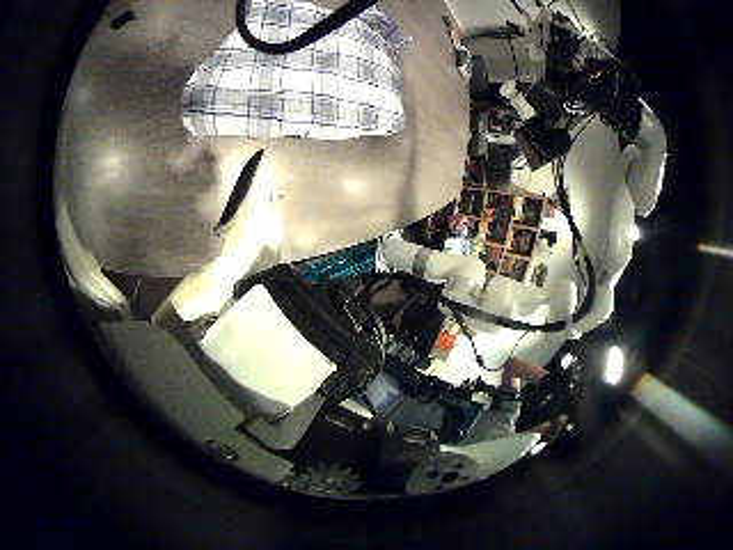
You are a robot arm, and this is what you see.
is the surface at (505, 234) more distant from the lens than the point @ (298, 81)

Yes.

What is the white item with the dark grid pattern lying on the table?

A piece of checked fabric

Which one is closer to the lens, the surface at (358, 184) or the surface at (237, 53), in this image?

The surface at (237, 53).

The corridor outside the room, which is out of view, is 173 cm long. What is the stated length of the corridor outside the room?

173 cm

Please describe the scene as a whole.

A strongly distorted fisheye view shows a smooth, pale tabletop with a checked cloth lying on it and a dark cable passing in front. Around the table is a cluttered indoor space with white rounded machinery, cables, a pale seat-like object and a compartmented shelf-like structure. The edges of the image are black, and a bright light appears on the right.

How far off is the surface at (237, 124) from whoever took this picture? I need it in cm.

About 15.6 cm.

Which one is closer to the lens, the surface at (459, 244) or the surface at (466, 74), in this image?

The surface at (466, 74).

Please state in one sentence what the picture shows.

The picture is a circular fisheye view of a table bearing a piece of checked fabric, with a cluttered workspace containing white robotic-looking equipment beside it.

